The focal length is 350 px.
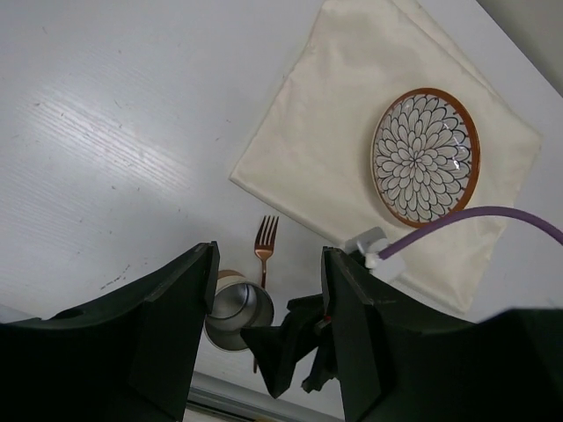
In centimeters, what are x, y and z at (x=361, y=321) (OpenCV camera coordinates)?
(1.9, 2.5, 8.2)

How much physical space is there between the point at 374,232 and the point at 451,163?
34.1 cm

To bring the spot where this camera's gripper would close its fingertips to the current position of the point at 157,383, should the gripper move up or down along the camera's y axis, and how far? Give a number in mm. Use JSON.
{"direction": "down", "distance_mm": 27}

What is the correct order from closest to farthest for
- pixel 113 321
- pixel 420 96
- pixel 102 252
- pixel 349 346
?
pixel 113 321
pixel 349 346
pixel 102 252
pixel 420 96

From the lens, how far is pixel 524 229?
0.64 meters

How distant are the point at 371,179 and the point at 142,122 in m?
0.32

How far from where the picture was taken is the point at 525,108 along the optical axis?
615mm

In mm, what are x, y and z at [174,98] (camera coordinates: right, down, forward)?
(-124, -134, 401)

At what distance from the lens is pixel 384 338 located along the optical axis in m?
0.06

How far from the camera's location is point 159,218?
0.40 meters

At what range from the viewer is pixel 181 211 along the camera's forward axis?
413 mm

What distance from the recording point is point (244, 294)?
1.398 feet

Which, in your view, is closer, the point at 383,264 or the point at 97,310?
the point at 97,310

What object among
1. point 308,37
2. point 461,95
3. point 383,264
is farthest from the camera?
point 461,95

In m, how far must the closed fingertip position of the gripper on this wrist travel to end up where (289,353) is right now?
0.17

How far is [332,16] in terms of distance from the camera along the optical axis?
45.7cm

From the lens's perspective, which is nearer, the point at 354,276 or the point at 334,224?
the point at 354,276

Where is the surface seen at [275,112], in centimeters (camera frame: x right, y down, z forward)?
(-0.7, -13.1, 44.4)

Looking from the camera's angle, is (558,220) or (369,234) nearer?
(369,234)

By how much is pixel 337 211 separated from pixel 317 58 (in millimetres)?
207

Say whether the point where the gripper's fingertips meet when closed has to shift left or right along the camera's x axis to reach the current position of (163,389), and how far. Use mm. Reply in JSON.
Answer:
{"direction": "left", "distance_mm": 26}

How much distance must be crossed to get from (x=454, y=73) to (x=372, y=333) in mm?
584

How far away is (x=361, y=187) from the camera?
497mm

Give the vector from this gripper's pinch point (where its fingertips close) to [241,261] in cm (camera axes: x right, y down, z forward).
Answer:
(-4.5, 4.4, 29.6)

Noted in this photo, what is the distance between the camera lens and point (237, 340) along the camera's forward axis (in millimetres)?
390

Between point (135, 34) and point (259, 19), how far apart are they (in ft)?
0.49

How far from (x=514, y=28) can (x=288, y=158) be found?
47.2 cm
